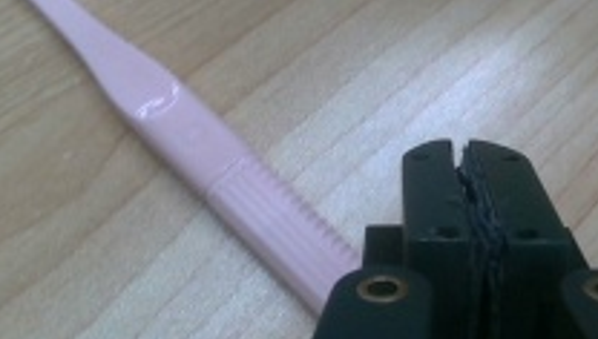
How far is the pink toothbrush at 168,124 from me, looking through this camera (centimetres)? 13
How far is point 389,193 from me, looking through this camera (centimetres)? 12
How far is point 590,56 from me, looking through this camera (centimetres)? 13
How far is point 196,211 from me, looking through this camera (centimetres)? 12
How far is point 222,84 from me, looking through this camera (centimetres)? 13
